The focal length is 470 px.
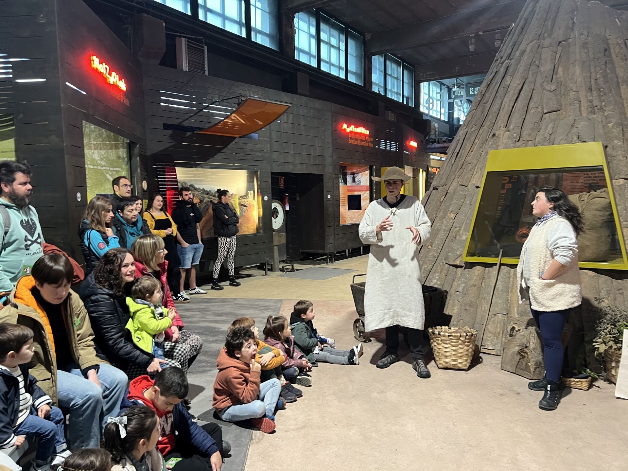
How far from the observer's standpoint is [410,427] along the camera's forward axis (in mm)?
3418

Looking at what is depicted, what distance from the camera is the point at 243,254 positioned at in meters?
9.96

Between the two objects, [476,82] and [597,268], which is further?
[476,82]

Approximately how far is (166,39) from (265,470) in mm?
8848

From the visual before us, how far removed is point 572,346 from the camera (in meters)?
4.29

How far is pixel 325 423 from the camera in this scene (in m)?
3.50

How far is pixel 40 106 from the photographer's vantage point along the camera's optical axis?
15.9 feet

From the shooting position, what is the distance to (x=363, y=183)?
1388 cm

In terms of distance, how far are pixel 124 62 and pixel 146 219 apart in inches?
96.4

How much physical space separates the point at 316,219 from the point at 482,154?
6821 mm

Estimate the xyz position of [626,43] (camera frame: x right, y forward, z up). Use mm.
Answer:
(4137, 6246, 2551)

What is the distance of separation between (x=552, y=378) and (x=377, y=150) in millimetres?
11340

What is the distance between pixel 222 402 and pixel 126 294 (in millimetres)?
1059

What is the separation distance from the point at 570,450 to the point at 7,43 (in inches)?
238

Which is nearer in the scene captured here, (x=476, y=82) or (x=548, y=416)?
(x=548, y=416)

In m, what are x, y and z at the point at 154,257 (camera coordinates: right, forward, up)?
(-1.35, 3.98, -0.18)

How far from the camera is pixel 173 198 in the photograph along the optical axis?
8.66 m

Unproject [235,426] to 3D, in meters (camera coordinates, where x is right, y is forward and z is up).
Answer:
(-0.58, 3.46, -1.40)

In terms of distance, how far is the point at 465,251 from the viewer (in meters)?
5.41

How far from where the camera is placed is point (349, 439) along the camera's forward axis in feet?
10.7

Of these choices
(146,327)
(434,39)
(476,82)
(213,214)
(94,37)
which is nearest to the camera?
(146,327)

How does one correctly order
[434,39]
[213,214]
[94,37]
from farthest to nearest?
[434,39] → [213,214] → [94,37]

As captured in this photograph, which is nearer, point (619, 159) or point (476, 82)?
point (619, 159)
